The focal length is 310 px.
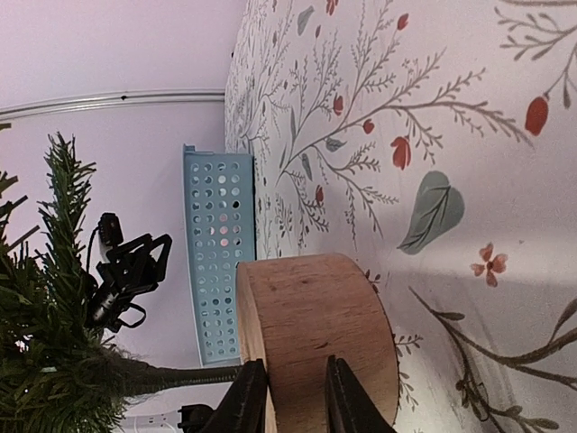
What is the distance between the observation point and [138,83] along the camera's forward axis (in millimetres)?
656

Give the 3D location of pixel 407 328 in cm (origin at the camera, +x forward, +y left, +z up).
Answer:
(9.8, -4.2, -4.0)

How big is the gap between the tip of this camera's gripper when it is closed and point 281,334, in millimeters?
14

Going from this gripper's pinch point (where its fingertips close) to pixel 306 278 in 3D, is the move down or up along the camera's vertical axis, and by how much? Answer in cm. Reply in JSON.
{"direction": "up", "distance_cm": 2.7}

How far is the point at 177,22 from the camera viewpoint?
0.46 m

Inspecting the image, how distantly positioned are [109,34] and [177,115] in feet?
1.06

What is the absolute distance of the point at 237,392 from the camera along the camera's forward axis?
0.234 feet

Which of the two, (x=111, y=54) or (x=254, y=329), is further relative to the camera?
(x=111, y=54)

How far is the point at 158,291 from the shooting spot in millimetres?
718

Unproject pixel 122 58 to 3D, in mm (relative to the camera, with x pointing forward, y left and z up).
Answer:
(531, 360, 335)

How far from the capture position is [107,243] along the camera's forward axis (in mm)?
438

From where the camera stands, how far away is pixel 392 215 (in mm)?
107

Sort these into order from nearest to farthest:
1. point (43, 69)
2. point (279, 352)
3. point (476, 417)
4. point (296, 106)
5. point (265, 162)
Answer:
1. point (476, 417)
2. point (279, 352)
3. point (296, 106)
4. point (265, 162)
5. point (43, 69)

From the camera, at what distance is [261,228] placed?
1.113ft

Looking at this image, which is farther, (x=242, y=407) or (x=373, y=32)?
(x=373, y=32)

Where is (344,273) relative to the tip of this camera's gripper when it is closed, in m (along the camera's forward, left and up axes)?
(0.034, -0.022, 0.027)

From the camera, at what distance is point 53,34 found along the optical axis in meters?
0.39

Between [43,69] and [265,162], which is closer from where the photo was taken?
[265,162]

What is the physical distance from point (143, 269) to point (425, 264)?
1.470ft

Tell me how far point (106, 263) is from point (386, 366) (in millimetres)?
439

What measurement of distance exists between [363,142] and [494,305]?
82 millimetres

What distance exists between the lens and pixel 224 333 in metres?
0.37

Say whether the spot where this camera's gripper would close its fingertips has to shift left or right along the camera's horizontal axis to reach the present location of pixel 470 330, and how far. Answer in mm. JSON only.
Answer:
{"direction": "right", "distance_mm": 48}

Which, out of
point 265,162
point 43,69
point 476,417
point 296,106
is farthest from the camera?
point 43,69

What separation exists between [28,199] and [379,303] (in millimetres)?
900

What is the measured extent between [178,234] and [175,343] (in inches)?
11.37

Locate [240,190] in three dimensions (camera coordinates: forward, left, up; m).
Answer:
(0.356, 0.058, 0.028)
